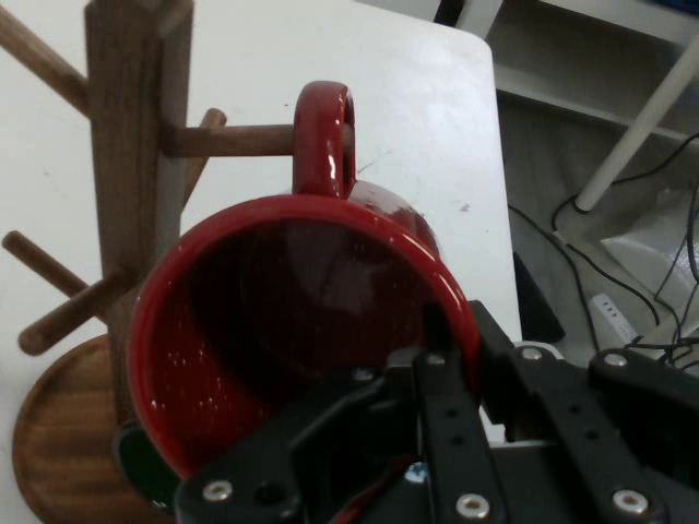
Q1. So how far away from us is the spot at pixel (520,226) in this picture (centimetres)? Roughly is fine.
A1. 130 cm.

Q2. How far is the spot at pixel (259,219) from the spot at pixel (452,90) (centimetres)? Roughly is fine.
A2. 56 cm.

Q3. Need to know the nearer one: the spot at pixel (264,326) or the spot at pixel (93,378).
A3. The spot at pixel (264,326).

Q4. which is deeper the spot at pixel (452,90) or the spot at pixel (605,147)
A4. The spot at pixel (605,147).

